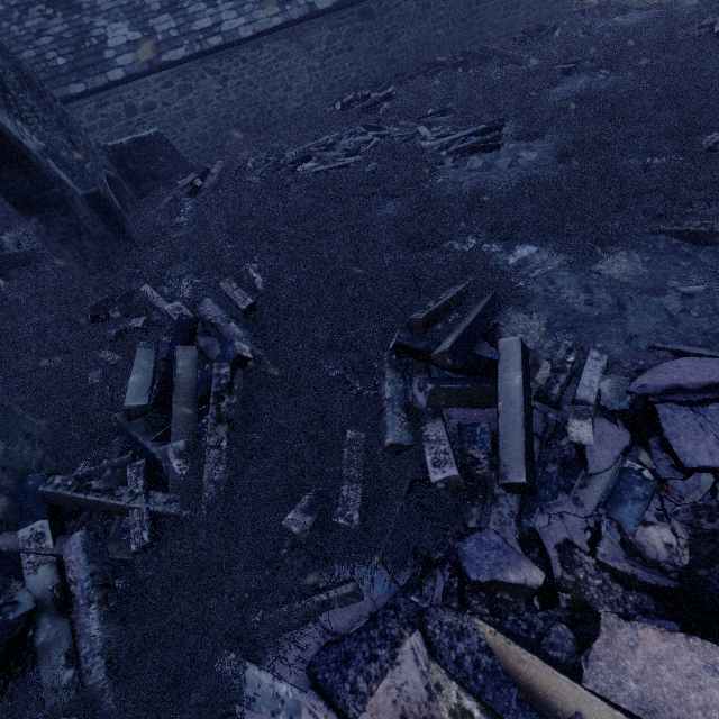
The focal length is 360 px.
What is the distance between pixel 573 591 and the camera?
2.03m

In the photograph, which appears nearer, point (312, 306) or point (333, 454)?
point (333, 454)

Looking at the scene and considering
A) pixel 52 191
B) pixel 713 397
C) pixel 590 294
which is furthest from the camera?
pixel 52 191

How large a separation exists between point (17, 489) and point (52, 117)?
7.65 meters

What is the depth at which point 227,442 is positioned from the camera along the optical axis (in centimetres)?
309

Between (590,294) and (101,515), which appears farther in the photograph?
(590,294)

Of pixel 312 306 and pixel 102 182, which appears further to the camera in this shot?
pixel 102 182

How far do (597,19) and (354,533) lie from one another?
19.2 meters

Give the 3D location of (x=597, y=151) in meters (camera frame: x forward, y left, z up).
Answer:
(5.47, -3.61, 3.17)

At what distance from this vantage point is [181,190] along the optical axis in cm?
936

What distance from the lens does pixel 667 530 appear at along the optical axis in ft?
7.12

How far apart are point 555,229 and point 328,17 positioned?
1262 centimetres

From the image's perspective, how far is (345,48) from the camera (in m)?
12.4

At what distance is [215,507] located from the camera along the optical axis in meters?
2.77

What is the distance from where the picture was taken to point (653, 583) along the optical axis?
1.93 meters

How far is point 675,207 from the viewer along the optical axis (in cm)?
429

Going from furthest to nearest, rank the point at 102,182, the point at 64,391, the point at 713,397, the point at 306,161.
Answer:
1. the point at 306,161
2. the point at 102,182
3. the point at 64,391
4. the point at 713,397

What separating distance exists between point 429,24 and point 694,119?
12188mm

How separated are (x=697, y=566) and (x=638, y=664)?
0.71 meters

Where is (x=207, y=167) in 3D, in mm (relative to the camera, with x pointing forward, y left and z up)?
(9836, 4165, 5241)

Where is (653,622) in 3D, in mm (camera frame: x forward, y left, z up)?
(1806, -1476, -1323)

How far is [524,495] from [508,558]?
50 cm

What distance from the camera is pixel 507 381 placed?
2.85 m
